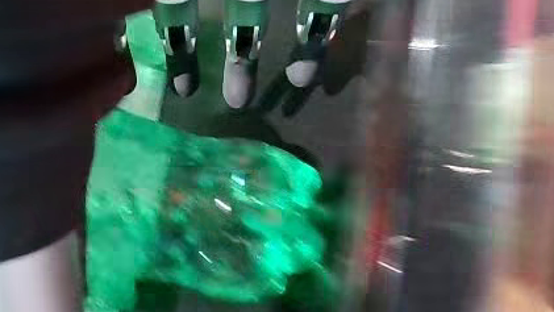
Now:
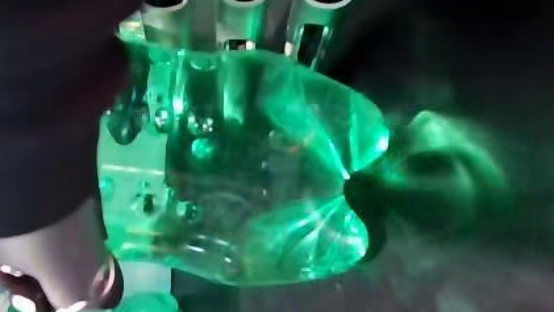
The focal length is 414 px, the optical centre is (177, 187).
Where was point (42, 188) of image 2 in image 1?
on the gripper
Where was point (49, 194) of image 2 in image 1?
on the gripper
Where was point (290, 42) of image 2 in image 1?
on the gripper
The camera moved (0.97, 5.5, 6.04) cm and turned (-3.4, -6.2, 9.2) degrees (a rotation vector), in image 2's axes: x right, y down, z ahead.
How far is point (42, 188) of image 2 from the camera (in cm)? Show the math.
Same point in image 1: it moves with the camera, so can't triangulate
Estimated depth ≈ 7.2 cm
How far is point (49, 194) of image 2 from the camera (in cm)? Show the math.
Same point in image 1: it moves with the camera, so can't triangulate
Estimated depth ≈ 7.4 cm
